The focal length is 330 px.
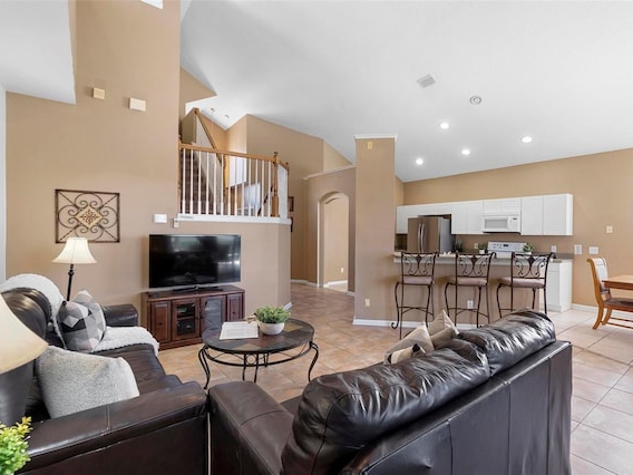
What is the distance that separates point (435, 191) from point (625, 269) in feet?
12.0

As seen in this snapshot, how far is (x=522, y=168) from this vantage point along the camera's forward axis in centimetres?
606

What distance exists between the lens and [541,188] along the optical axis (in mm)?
5821

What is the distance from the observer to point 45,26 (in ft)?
7.33

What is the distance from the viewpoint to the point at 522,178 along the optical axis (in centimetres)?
606

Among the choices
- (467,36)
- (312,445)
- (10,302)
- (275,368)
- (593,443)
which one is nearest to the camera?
(312,445)

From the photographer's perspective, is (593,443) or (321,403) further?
(593,443)

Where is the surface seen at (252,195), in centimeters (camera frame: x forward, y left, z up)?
(543, 105, 69)

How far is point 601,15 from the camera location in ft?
10.4

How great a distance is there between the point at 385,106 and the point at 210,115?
15.4 ft

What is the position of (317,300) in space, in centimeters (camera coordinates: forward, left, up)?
(629, -2, -121)

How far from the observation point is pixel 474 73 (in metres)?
4.31

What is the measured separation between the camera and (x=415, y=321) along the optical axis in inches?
179

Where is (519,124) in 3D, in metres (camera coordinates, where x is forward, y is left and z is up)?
(5.06, -3.21, 1.78)

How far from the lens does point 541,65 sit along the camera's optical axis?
154 inches

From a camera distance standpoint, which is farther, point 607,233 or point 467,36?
point 607,233

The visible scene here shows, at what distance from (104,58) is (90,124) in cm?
78

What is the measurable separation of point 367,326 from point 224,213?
267 cm

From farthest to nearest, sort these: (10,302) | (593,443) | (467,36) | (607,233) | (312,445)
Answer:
(607,233) → (467,36) → (593,443) → (10,302) → (312,445)

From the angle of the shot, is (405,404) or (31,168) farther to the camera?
(31,168)

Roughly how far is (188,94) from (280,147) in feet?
7.18

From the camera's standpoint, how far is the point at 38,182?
3481mm

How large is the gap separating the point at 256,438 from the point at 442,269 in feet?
12.6
